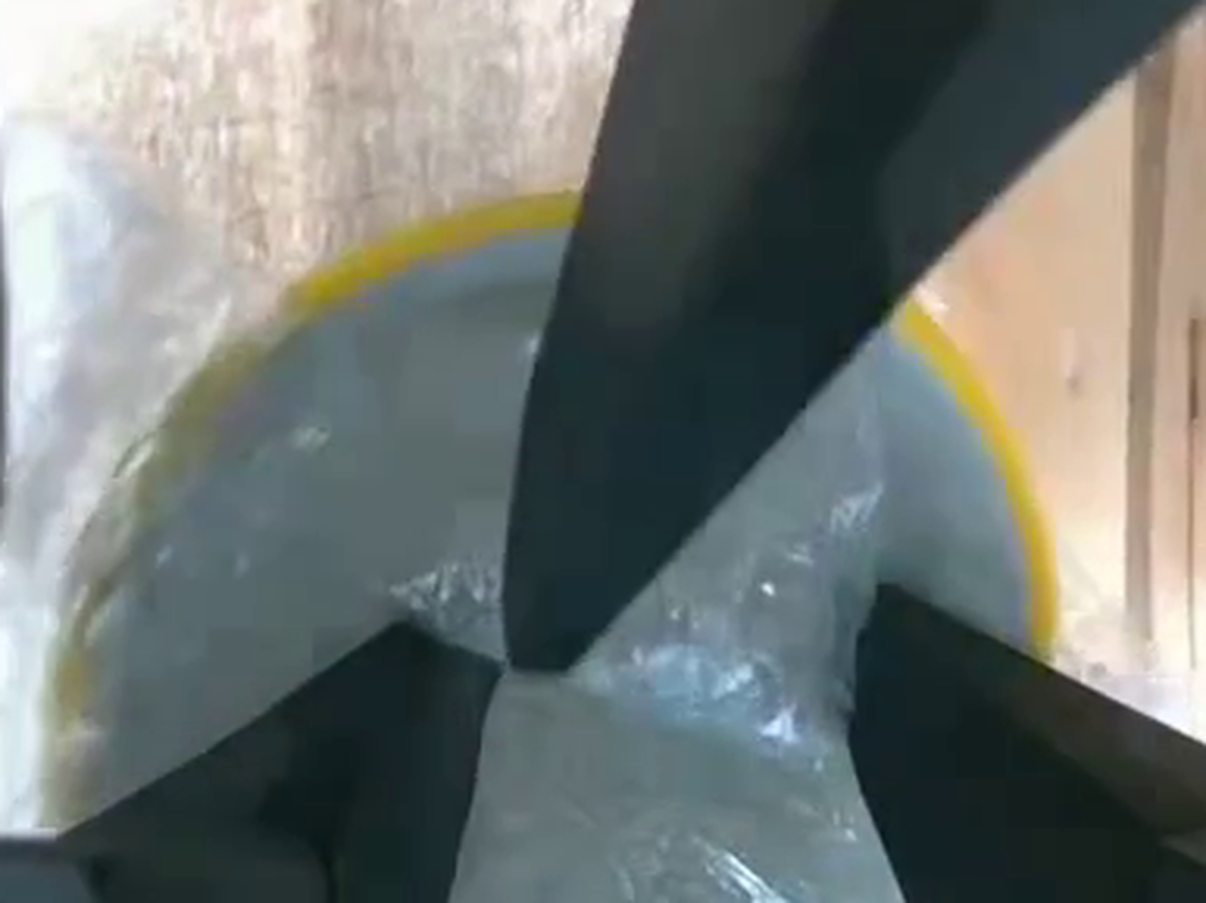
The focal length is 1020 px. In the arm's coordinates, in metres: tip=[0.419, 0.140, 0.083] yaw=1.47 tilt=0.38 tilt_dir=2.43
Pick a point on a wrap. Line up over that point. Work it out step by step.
Wrap: pixel (338, 473)
Spot straight below the gripper: (652, 615)
Gap right in the image ≈ -0.033 m
Gap up in the image ≈ 0.017 m
Image right, in the arm's axes = (cos(yaw), sin(yaw)) = (cos(1.47), sin(1.47)) = (0.101, 0.995)
Image up, in the arm's axes = (-sin(yaw), cos(yaw)) = (-0.995, 0.101)
Move = gap right · image right + gap up · image up = -0.033 · (0.101, 0.995) + 0.017 · (-0.995, 0.101) = (-0.020, -0.031) m
New position = tip + move = (0.419, 0.140) + (-0.020, -0.031) = (0.399, 0.109) m
Distance to move = √((-0.020)² + (-0.031)²) = 0.037 m
Lined up to begin with (within 0.02 m)? 0.037 ≥ 0.02, so no
